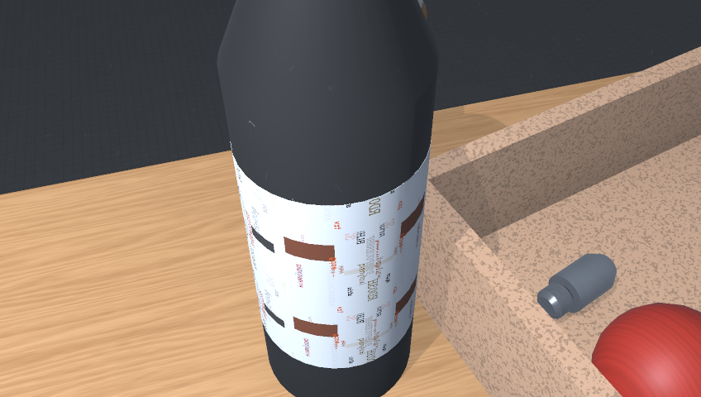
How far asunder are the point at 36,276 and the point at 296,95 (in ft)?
0.88

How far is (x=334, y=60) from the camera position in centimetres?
21.4

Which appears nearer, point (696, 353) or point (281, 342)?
point (696, 353)

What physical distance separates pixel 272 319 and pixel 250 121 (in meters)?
0.12

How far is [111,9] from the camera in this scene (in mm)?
2288

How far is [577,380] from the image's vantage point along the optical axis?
0.937ft

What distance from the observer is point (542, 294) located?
38.1 centimetres

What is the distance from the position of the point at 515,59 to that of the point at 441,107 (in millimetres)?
318

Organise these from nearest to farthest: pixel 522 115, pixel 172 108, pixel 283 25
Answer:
pixel 283 25, pixel 522 115, pixel 172 108

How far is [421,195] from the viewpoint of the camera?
0.909 feet

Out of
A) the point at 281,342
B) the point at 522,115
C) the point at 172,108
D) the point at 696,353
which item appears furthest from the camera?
the point at 172,108

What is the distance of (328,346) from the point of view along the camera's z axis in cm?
31.6

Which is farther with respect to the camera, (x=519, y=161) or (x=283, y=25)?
(x=519, y=161)

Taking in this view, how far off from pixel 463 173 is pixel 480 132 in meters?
0.13

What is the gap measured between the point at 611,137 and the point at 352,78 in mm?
262

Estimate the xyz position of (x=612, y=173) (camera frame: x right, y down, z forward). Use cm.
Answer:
(16.7, -1.6, 46.1)

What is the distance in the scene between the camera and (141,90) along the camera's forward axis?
200.9 centimetres

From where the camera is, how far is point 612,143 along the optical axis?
1.426 feet

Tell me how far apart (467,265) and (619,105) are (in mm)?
151

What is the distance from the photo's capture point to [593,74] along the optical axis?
80.33 inches

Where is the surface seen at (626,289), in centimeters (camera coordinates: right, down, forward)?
(15.4, 5.1, 40.3)

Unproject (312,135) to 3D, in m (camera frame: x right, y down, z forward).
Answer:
(-0.012, -0.020, 0.225)

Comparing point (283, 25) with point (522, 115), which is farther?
point (522, 115)
